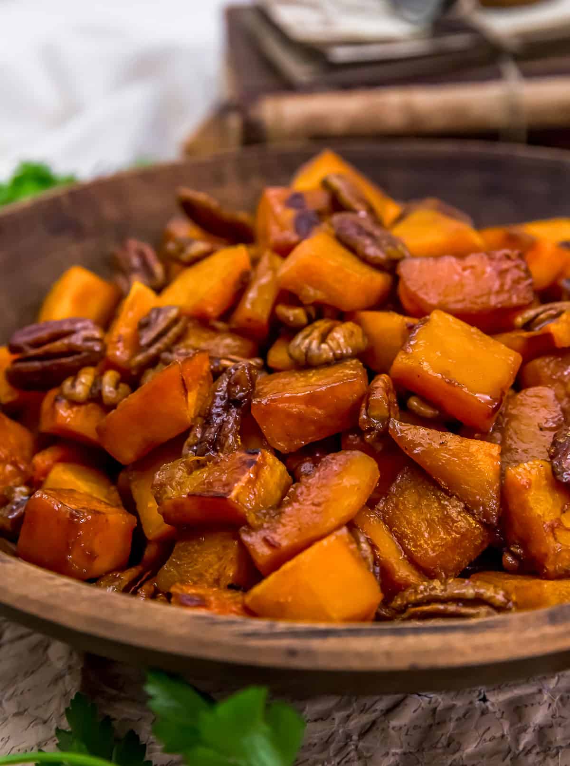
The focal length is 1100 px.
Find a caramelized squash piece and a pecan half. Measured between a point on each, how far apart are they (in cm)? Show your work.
Caramelized squash piece: pixel (312, 508), depth ≈ 27.3 cm
Pecan half: pixel (451, 600), depth ≈ 27.0 cm
Gap across the image ≈ 4.1 cm
Depth gap = 27.3 - 27.0 = 0.3 cm
Distance = √(gap across the image² + depth gap²) = √(4.1² + 0.3²) = 4.1 cm
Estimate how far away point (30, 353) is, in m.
0.340
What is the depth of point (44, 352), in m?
0.338
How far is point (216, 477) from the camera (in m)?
0.280
